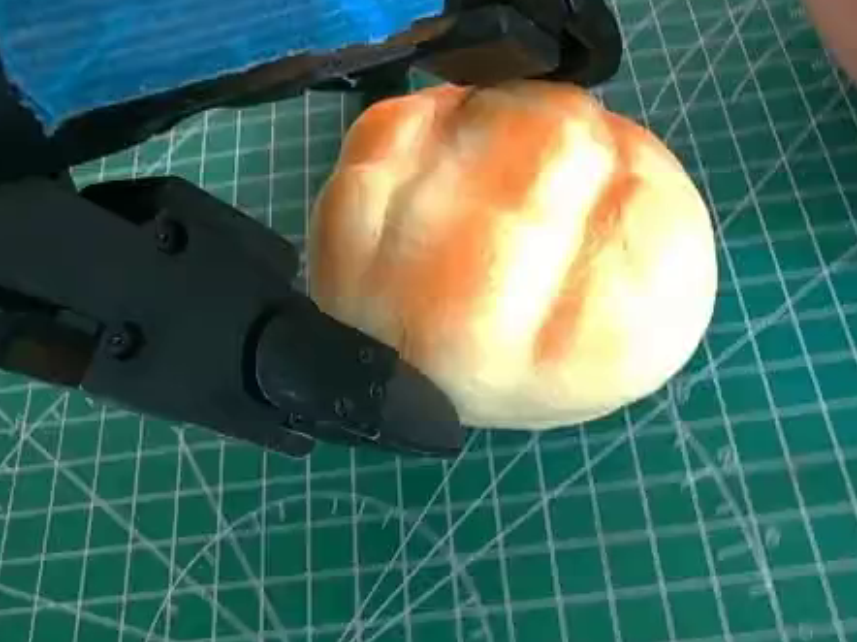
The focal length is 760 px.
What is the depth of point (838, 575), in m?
0.141
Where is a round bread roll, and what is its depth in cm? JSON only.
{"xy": [507, 233], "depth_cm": 13.3}
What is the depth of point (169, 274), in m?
0.083
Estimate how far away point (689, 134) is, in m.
0.192
